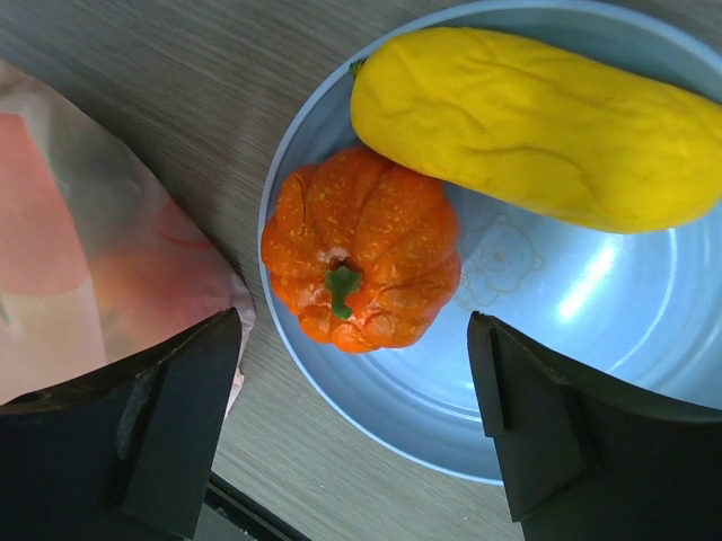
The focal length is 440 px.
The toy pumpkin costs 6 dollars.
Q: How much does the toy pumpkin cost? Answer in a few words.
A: 6 dollars
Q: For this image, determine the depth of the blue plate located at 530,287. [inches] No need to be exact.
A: 7
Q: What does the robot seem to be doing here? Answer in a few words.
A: Picking or placing toy produce
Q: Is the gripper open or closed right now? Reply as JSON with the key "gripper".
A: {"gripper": "open"}
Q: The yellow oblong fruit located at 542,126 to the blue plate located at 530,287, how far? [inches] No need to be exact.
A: 3
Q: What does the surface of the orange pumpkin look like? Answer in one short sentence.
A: It is ribbed and covered with small pale speckles.
